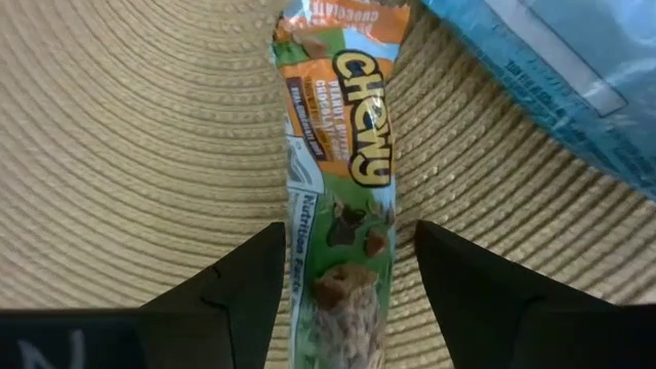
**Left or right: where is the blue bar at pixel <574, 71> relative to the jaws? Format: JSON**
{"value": "right"}

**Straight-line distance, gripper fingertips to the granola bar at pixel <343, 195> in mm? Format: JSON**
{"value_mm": 31}

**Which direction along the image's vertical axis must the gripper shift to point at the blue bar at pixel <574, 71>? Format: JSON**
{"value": "up"}

